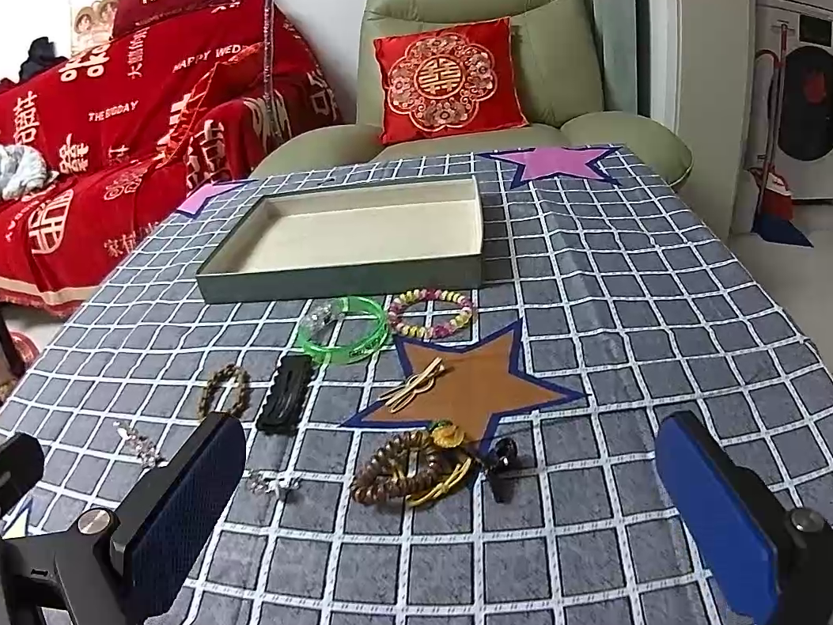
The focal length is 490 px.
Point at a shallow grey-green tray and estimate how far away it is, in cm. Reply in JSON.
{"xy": [397, 236], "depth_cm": 55.1}
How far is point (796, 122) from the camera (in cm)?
150.7
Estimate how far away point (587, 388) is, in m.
0.328
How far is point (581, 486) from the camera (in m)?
0.260
